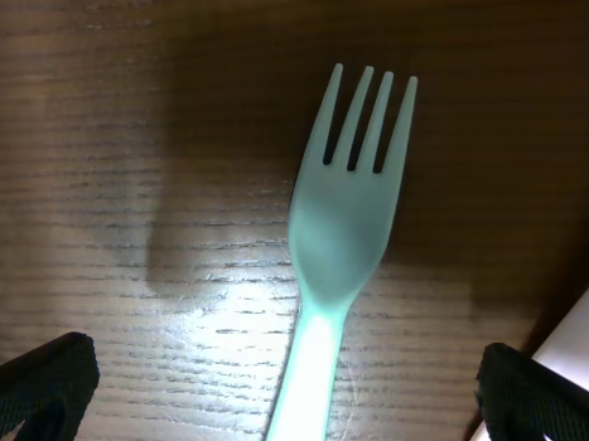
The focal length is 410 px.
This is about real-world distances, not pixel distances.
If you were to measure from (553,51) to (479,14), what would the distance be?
19 millimetres

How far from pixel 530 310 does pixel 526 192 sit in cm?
3.4

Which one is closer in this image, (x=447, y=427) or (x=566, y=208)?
(x=566, y=208)

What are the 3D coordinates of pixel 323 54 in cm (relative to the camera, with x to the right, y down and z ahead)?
(0.7, -4.0, 9.8)

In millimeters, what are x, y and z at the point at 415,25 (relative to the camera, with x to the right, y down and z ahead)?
(28, -45, 95)

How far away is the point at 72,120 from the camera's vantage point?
10.6cm

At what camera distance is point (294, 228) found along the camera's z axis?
105mm

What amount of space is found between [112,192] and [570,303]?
12.8 cm

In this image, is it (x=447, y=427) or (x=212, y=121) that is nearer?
(x=212, y=121)

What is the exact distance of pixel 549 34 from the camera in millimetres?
94

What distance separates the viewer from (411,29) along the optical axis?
9.6 centimetres

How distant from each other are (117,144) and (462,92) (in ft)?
0.290

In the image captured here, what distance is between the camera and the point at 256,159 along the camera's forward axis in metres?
0.106

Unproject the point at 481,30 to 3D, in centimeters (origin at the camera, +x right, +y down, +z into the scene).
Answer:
(4.3, -4.4, 9.5)

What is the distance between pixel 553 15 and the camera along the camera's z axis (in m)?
0.093

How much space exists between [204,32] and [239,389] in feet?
0.335

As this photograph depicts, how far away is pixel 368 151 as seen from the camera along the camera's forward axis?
10.2cm

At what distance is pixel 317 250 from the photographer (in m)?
0.106

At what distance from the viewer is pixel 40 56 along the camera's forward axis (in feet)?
0.335

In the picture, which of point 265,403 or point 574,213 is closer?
point 574,213

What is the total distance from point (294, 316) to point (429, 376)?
0.044 m
